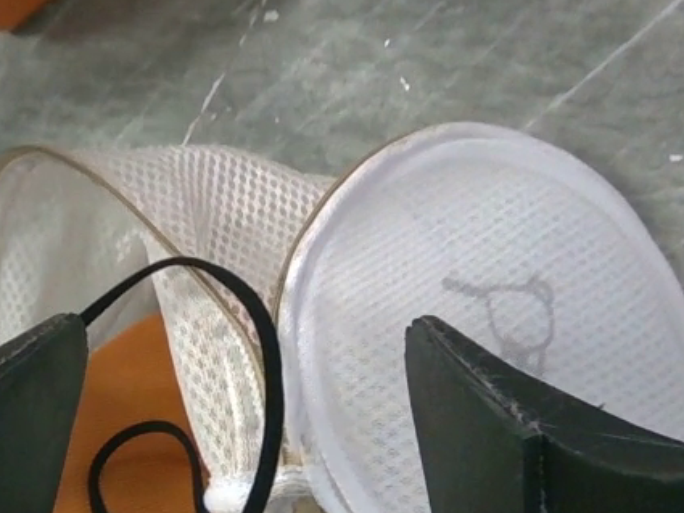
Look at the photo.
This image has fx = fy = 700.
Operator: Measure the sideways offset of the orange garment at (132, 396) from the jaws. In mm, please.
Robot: 46 mm to the left
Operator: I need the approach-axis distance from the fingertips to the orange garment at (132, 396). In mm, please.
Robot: 40 mm
